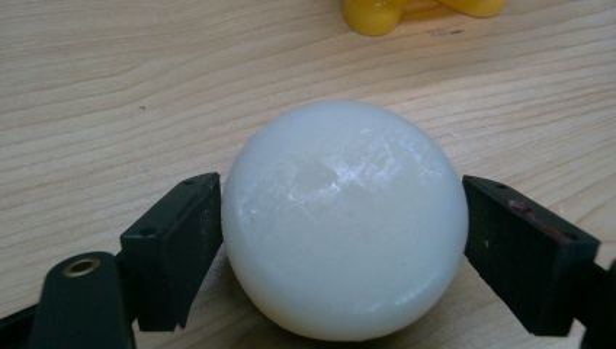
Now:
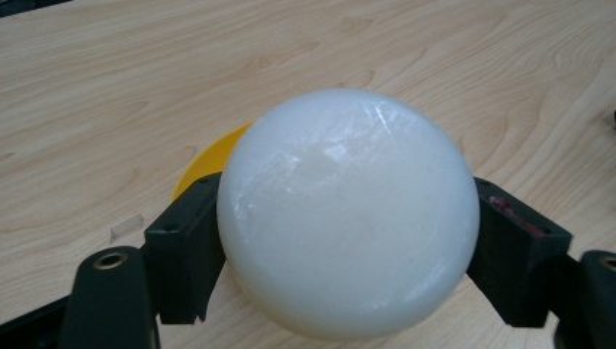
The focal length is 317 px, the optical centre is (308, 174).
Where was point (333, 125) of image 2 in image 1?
moved
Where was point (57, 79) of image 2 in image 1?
out of view
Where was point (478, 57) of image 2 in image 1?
out of view
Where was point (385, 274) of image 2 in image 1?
moved
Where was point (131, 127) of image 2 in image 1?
out of view
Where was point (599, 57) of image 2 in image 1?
out of view
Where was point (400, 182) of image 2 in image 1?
moved
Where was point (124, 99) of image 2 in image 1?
out of view
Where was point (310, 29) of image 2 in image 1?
out of view
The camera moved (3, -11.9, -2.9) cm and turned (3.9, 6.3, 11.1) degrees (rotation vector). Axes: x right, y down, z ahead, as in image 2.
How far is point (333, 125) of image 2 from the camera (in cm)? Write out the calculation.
Match in image 1: it moved, so can't triangulate
Depth by eye: about 8.0 cm
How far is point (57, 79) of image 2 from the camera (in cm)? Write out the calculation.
Match in image 1: out of view, so can't triangulate
Depth by eye: about 26.8 cm
